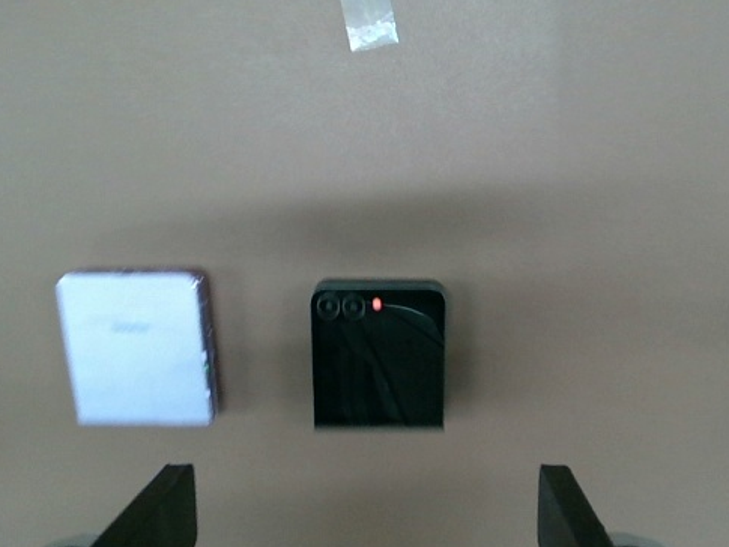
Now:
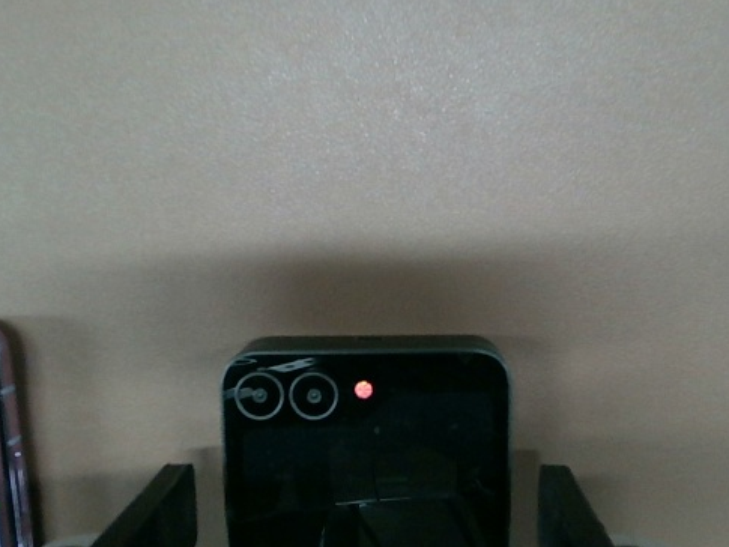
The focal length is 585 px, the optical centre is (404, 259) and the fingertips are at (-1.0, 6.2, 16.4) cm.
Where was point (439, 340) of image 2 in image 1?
[412, 282]
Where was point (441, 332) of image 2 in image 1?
[415, 275]
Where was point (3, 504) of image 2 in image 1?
[208, 363]
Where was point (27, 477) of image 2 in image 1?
[214, 350]
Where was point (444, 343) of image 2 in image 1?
[415, 283]
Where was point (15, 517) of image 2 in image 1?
[211, 373]
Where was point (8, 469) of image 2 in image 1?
[208, 345]
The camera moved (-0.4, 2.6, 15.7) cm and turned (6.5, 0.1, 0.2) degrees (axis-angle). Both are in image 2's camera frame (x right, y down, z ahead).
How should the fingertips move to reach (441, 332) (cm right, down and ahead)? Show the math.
Match in image 1: (415, 275)
Lens distortion: small
Corrected for the turn = (415, 275) rotated by (-6.5, -0.1, -0.2) degrees = (414, 342)
Shift in x = 414 - 441 = -27 px
Pixels from centre = 414 - 404 = 10 px
Depth = (focal length * move right - pixels from centre * move ahead) / shift = (585 * (-0.4) - 10 * 15.7) / (-27) = (-234 - 157) / (-27) = -391 / (-27) = 14.5 cm
Right of the camera = (x - centre x) * depth / focal length = (441 - 404) * 14.5 / 585 = 0.9 cm
Down from the camera = (y - centre y) * depth / focal length = (332 - 259) * 14.5 / 585 = 1.8 cm
From the fingertips = (right, down, depth) - fingertips = (0.9, 1.8, 14.5) - (-1.0, 6.2, 16.4) = (1.9, -4.4, -1.9) cm
Between the fingers? no
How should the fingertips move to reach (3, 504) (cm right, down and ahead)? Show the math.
Match in image 1: (208, 363)
Lens distortion: small
Corrected for the turn = (208, 363) rotated by (-6.5, -0.1, -0.2) degrees = (202, 434)
Shift in x = 202 - 3 = 199 px
Pixels from centre = 202 - 404 = -202 px
Depth = (focal length * move right - pixels from centre * move ahead) / shift = (585 * (-0.4) - (-202) * 15.7) / 199 = (-234 - (-3171.4)) / 199 = 2937.4 / 199 = 14.8 cm
Right of the camera ≈ -10.3 cm
Down from the camera ≈ 6.3 cm
From the fingertips = (right, down, depth) - fingertips = (-10.3, 6.3, 14.8) - (-1.0, 6.2, 16.4) = (-9.3, 0.1, -1.6) cm
Between the fingers? no
